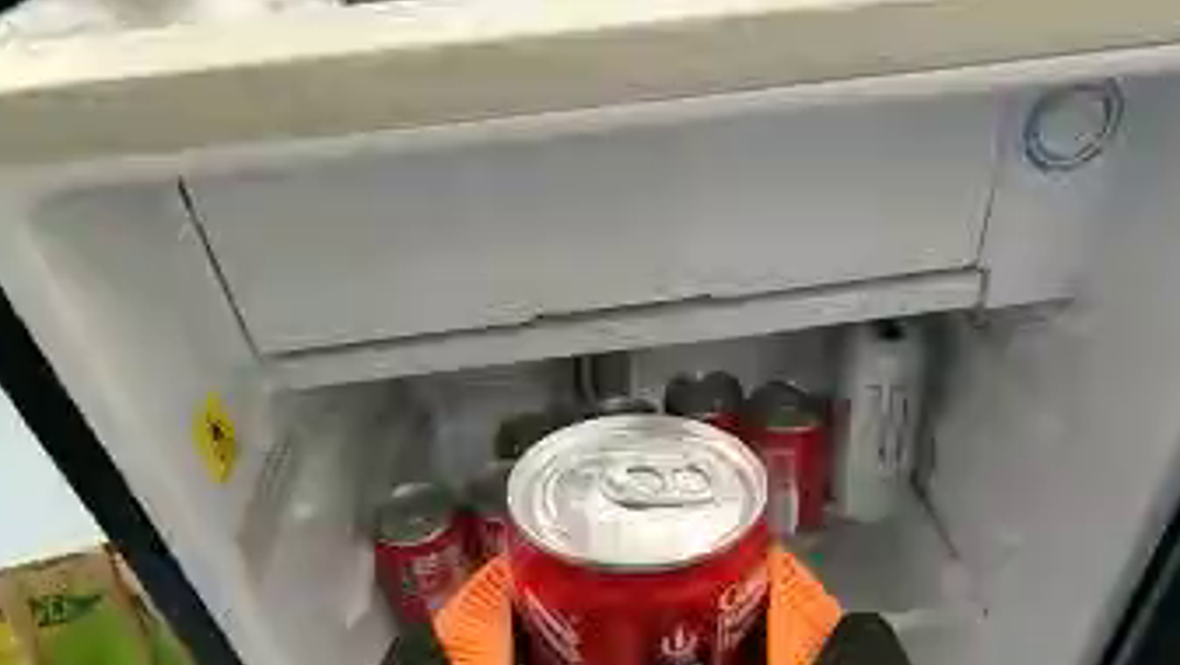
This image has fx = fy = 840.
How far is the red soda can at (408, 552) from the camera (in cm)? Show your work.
Real size ~ 5.5 cm
Endpoints: (375, 561), (464, 539)
Apparent size = sqrt((464 - 375)**2 + (561 - 539)**2) = 92 px
Distance = focal length * real size / apparent size = 840 * 5.5 / 92 = 50.2 cm
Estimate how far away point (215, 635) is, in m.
0.361
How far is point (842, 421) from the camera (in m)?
0.566
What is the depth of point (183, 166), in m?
0.233
